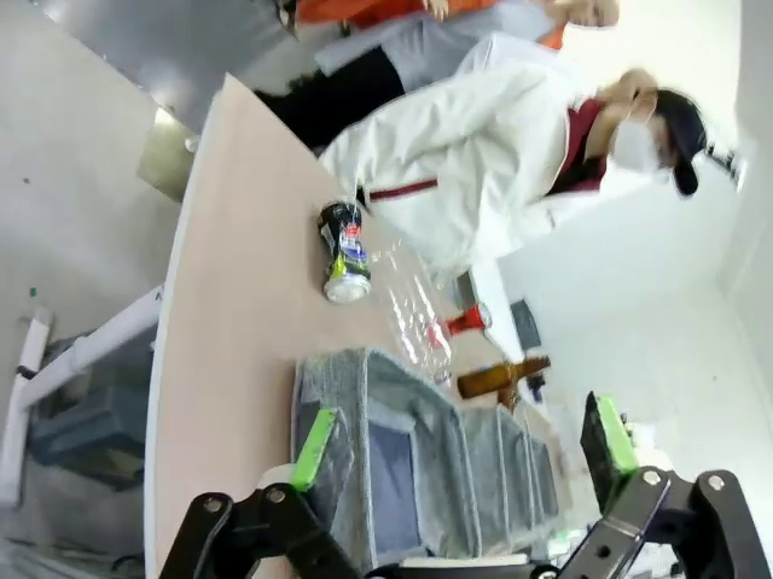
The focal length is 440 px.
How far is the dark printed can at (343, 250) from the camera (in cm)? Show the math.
Actual size ≈ 12.9 cm
Endpoints: (339, 202), (349, 302)
Apparent size = √((349 - 339)² + (302 - 202)²) = 100 px
Distance from the camera = focal length · actual size / apparent size = 440 · 12.9 / 100 = 56.8 cm
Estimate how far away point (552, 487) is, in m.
1.064
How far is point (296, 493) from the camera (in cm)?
9.7
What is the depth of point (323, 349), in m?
0.483
